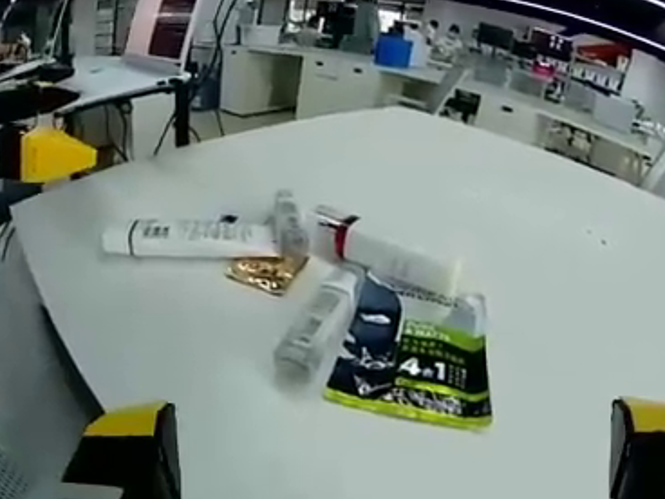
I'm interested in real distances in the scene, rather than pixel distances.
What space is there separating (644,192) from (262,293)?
3.472ft

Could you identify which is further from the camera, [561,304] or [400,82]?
[400,82]

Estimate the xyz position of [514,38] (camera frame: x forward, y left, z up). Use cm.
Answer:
(416.9, -237.0, 289.6)

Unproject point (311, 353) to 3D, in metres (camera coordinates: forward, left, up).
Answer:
(0.250, 0.015, -0.070)

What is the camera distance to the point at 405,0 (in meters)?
4.813

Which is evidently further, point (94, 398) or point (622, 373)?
point (622, 373)

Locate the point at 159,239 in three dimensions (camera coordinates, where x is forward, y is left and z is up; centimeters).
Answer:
(34.9, 17.2, 0.8)

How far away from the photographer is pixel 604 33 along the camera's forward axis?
3597 millimetres

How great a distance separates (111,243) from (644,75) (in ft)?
18.584

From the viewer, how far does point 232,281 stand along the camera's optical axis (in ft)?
1.141

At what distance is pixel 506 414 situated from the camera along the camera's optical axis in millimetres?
234

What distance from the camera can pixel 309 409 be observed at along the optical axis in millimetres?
238

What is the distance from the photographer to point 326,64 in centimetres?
275.2

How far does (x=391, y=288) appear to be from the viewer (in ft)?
1.166

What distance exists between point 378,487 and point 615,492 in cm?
15.6

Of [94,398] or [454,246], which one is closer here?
[94,398]

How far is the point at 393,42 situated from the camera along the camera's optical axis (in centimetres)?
264.4

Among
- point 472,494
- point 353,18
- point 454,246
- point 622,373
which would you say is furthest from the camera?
point 353,18

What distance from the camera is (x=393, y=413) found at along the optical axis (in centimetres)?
23.4

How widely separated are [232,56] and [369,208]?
11.714ft

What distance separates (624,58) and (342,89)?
415.5 cm

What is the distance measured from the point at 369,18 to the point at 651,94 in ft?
12.638

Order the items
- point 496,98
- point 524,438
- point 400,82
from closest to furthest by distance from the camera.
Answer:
1. point 524,438
2. point 496,98
3. point 400,82
